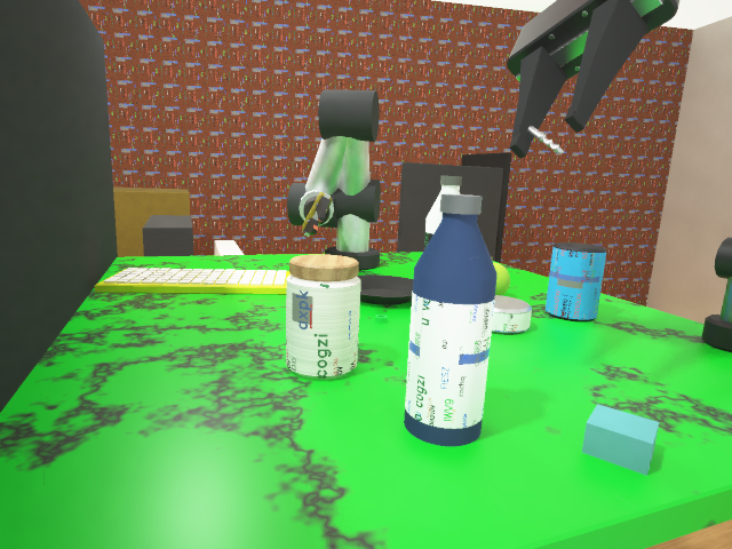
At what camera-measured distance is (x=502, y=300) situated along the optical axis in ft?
2.169

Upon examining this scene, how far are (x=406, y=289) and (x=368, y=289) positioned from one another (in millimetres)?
66

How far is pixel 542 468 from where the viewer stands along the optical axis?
33.2 cm

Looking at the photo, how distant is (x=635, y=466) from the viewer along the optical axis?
1.093 feet

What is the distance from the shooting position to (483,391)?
360 millimetres

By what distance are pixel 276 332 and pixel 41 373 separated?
245 mm

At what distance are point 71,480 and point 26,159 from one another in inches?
12.83

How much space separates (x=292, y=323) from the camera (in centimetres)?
45.5

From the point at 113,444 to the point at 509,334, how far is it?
469 millimetres

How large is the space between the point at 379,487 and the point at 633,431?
19.0 cm

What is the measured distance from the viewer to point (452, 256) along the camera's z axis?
1.092ft

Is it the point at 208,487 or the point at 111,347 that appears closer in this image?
the point at 208,487

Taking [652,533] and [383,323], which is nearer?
[652,533]

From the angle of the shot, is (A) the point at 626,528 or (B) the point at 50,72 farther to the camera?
(B) the point at 50,72

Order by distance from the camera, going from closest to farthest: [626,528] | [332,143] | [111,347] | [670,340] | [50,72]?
1. [626,528]
2. [111,347]
3. [50,72]
4. [670,340]
5. [332,143]

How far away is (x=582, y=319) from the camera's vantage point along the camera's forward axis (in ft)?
2.265

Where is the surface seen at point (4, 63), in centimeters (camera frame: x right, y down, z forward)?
(-31.5, -18.4, 40.7)

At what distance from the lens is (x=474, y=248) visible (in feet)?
1.099

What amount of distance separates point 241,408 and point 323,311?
0.111 metres

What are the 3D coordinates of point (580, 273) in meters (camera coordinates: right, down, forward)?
(0.311, -0.001, 0.678)

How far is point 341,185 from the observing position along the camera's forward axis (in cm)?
98.1

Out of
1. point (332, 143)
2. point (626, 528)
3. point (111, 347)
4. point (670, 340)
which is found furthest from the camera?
point (332, 143)

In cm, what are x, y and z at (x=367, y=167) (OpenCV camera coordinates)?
(0.4, -22.1, 96.8)
